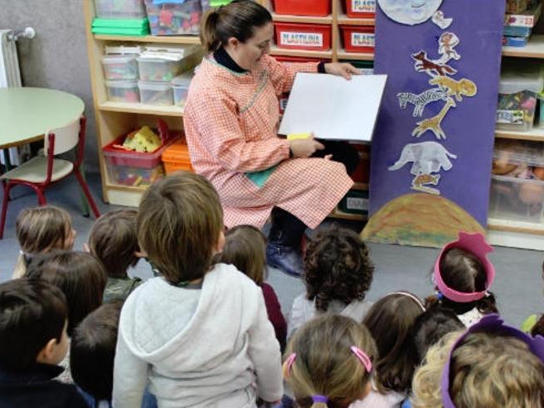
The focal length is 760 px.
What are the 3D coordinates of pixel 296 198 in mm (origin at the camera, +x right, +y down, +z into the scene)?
(97, -23, 3050)

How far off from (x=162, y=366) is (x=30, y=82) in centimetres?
306

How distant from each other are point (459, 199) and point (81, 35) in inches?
84.8

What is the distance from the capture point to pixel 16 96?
381cm

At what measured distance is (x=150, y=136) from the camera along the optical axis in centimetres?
384

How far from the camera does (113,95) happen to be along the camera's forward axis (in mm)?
3771

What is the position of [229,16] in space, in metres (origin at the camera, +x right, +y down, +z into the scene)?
(-0.16, -0.70, 2.81)

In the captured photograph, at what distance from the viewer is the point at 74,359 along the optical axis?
66.5 inches

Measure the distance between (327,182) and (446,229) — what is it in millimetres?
655

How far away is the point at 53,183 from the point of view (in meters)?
3.53

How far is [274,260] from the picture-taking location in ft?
10.7

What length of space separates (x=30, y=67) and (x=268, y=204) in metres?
1.90

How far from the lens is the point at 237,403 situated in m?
1.68

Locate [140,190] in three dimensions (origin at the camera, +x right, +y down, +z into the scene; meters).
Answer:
(-0.67, -0.07, 3.85)

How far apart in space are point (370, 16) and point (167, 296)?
1964 mm

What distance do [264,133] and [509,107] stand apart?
1.01 m

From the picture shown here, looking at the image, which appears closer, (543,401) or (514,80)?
(543,401)

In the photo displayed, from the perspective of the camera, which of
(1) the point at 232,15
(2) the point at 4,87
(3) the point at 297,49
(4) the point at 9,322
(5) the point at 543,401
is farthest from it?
(2) the point at 4,87

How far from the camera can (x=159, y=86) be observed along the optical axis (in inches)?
144

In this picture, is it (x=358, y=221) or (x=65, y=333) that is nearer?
(x=65, y=333)

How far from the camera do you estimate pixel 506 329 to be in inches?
53.4

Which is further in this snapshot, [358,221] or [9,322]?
[358,221]

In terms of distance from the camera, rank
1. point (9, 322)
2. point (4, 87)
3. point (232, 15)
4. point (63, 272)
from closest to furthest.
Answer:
point (9, 322), point (63, 272), point (232, 15), point (4, 87)
